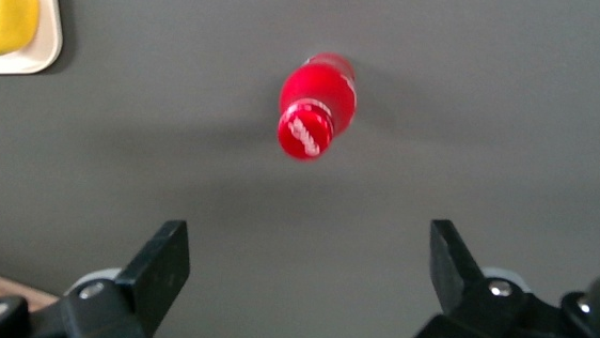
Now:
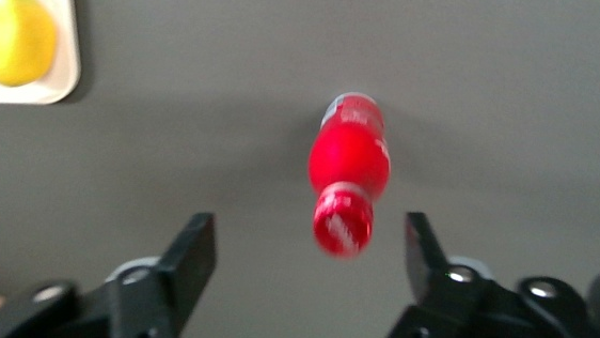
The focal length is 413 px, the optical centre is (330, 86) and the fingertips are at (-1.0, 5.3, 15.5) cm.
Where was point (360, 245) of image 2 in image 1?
[320, 149]
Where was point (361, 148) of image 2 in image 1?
[326, 78]
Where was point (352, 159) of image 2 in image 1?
[318, 85]
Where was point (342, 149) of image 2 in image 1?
[309, 78]
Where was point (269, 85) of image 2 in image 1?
[245, 46]
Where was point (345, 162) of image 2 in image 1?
[311, 86]
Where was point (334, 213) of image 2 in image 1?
[296, 117]
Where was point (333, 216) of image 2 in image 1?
[295, 120]
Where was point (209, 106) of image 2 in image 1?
[188, 70]
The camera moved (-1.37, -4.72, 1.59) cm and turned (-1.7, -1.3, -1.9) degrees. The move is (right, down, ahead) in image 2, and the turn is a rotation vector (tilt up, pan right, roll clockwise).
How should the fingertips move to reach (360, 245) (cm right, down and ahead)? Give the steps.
Same point in image 1: (320, 149)
Lens distortion: small
With the camera's turn undone = (320, 149) rotated by (1.7, 1.3, 1.9) degrees = (328, 136)
Shift in y = 136 - 245 = -109 px
Pixels from centre = 136 - 86 = 50 px
Depth = (focal length · move down - pixels from centre · move ahead) / shift = (413 · (-4.72) - 50 · 1.59) / (-109) = (-1949.36 - 79.5) / (-109) = -2028.86 / (-109) = 18.6 cm
Right of the camera = (x - centre x) · depth / focal length = (360 - 330) · 18.6 / 413 = 1.4 cm
Down from the camera = (y - centre y) · depth / focal length = (245 - 86) · 18.6 / 413 = 7.2 cm
Offset = (right, down, depth) - fingertips = (1.4, 7.2, 18.6) - (-1.0, 5.3, 15.5) = (2.4, 1.9, 3.1) cm
Would the fingertips close on that exact spot? no
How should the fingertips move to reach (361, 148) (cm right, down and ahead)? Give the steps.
Same point in image 1: (326, 78)
Lens distortion: small
With the camera's turn undone = (326, 78) rotated by (1.7, 1.3, 1.9) degrees = (336, 66)
Shift in y = 66 - 148 = -82 px
Pixels from centre = 66 - 86 = -20 px
Depth = (focal length · move down - pixels from centre · move ahead) / shift = (413 · (-4.72) - (-20) · 1.59) / (-82) = (-1949.36 - (-31.8)) / (-82) = -1917.56 / (-82) = 23.4 cm
Right of the camera = (x - centre x) · depth / focal length = (361 - 330) · 23.4 / 413 = 1.8 cm
Down from the camera = (y - centre y) · depth / focal length = (148 - 86) · 23.4 / 413 = 3.5 cm
Offset = (right, down, depth) - fingertips = (1.8, 3.5, 23.4) - (-1.0, 5.3, 15.5) = (2.8, -1.8, 7.9) cm
Would the fingertips close on that exact spot? no
